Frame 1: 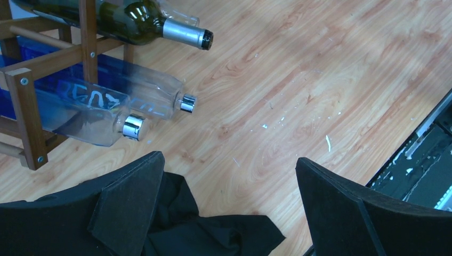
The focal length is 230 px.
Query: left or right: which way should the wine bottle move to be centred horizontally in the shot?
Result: Right.
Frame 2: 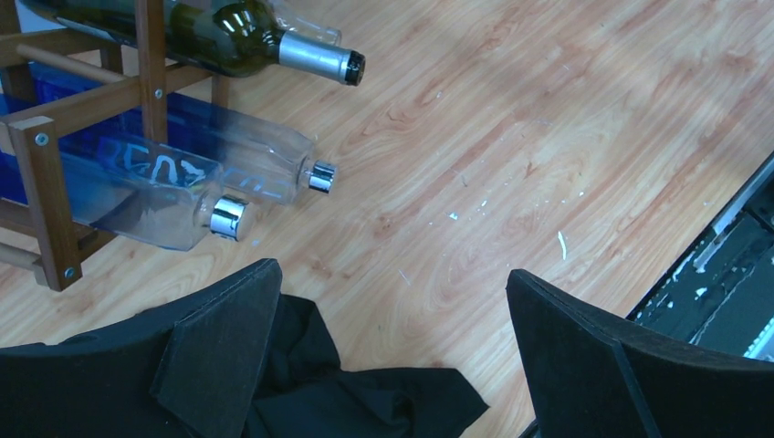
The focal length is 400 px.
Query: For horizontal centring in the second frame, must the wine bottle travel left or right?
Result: Right.
